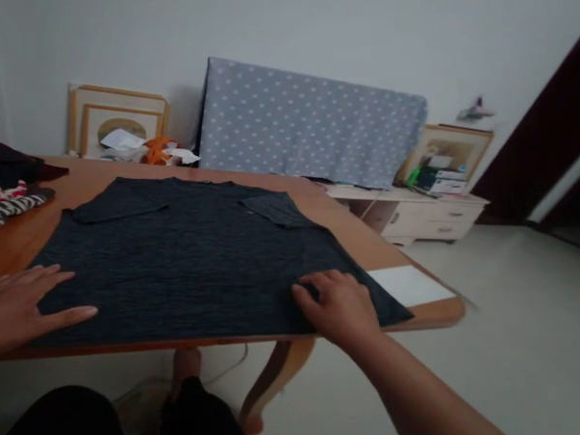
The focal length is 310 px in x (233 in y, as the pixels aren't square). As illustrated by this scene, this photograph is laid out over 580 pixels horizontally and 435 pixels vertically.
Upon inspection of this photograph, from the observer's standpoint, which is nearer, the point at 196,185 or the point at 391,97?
the point at 196,185

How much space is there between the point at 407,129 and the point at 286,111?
0.838m

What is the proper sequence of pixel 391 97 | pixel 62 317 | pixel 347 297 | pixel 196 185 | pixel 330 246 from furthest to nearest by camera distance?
1. pixel 391 97
2. pixel 196 185
3. pixel 330 246
4. pixel 347 297
5. pixel 62 317

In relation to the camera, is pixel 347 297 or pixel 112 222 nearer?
pixel 347 297

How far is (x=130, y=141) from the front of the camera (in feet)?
4.781

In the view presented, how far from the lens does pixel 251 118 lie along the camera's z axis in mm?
1484

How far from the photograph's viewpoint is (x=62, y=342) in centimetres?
33.1

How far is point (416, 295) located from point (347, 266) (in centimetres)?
12.3

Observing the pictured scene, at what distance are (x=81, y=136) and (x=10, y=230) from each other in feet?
4.280

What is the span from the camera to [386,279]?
0.621 metres

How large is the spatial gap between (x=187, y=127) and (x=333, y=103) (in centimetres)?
80.2

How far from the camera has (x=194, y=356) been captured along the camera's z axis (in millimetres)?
993

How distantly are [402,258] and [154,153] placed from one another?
126.6cm

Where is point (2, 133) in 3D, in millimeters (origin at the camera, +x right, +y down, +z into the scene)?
(-1455, -563, 1291)

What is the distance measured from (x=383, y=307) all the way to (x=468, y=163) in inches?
95.24

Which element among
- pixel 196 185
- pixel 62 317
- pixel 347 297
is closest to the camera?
pixel 62 317

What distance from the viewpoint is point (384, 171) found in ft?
6.966

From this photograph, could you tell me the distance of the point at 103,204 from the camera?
623 millimetres

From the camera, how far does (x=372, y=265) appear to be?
2.166 ft

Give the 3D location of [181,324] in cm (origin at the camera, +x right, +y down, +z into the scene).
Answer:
(-14.2, 17.8, 40.5)

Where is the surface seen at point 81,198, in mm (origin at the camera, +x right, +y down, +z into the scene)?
(-472, -58, 628)

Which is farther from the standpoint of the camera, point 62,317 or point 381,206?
point 381,206

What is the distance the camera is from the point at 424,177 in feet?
7.744
